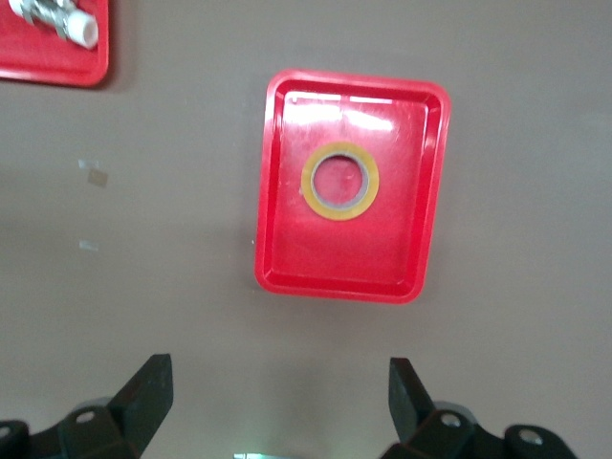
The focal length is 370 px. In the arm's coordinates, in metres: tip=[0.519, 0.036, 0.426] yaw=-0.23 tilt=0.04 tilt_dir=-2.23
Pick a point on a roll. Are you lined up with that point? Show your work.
Roll: pixel (339, 181)
Where the gripper would land: (303, 226)
Gap right in the picture ≈ 0.057 m
Gap up in the picture ≈ 0.072 m
Picture right, in the arm's axes = (cos(yaw), sin(yaw)) = (cos(-0.23), sin(-0.23)) = (0.974, -0.228)
Picture up, in the arm's axes = (-sin(yaw), cos(yaw)) = (0.228, 0.974)
Move = gap right * picture right + gap up * picture up = 0.057 * (0.974, -0.228) + 0.072 * (0.228, 0.974) = (0.072, 0.057) m
Goal = tip + move = (0.519, 0.036) + (0.072, 0.057) = (0.591, 0.093) m
Length of the move = sqrt(0.072^2 + 0.057^2) = 0.092 m
Lined up (within 0.02 m)? 0.092 >= 0.02, so no
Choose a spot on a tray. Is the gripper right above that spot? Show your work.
Tray: pixel (288, 259)
Where the gripper would land: (303, 226)
Gap right in the picture ≈ -0.026 m
Gap up in the picture ≈ -0.053 m
Picture right, in the arm's axes = (cos(yaw), sin(yaw)) = (cos(-0.23), sin(-0.23)) = (0.974, -0.228)
Picture up, in the arm's axes = (-sin(yaw), cos(yaw)) = (0.228, 0.974)
Move = gap right * picture right + gap up * picture up = -0.026 * (0.974, -0.228) + (-0.053) * (0.228, 0.974) = (-0.037, -0.046) m
Goal = tip + move = (0.519, 0.036) + (-0.037, -0.046) = (0.482, -0.010) m
Length of the move = sqrt((-0.037)^2 + (-0.046)^2) = 0.059 m
Lined up (within 0.02 m)? 0.059 >= 0.02, so no
